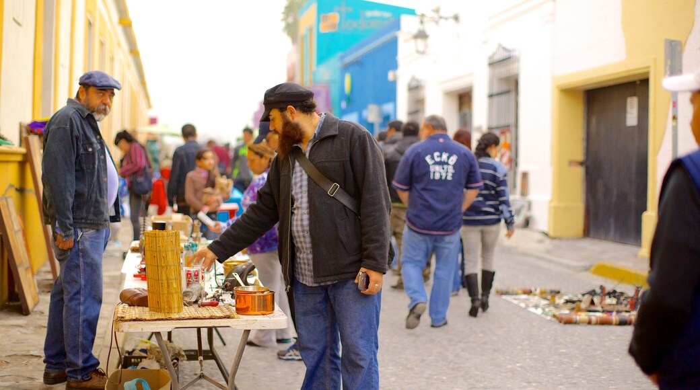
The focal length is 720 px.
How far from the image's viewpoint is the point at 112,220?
5082mm

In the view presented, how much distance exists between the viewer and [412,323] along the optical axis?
6.62m

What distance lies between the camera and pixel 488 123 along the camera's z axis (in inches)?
661

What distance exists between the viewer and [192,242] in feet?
17.0

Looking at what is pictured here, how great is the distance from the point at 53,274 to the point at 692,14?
350 inches

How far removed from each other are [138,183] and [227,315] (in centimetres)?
795

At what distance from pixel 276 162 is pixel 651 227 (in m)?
8.43

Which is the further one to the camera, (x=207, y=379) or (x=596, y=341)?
(x=596, y=341)

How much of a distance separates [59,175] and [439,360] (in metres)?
3.13

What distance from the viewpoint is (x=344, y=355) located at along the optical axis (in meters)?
3.66

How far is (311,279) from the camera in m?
3.70

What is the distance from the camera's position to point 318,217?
3.63 meters

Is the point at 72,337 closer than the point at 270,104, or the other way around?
the point at 270,104

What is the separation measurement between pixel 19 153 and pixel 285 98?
469 cm

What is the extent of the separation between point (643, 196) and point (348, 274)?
31.3ft

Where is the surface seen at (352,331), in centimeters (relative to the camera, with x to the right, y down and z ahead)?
(1, 68, 362)

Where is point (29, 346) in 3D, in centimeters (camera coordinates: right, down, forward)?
(-244, 116, 549)

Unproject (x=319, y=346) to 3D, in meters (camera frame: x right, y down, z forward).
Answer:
(-0.16, 0.79, 3.76)

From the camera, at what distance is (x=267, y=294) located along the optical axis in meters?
3.65

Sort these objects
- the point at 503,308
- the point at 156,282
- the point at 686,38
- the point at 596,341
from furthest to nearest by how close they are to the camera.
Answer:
the point at 686,38, the point at 503,308, the point at 596,341, the point at 156,282

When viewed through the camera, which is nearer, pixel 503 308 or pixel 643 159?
pixel 503 308

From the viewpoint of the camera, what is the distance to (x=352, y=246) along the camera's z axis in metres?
3.64

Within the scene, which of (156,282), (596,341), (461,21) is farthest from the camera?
(461,21)
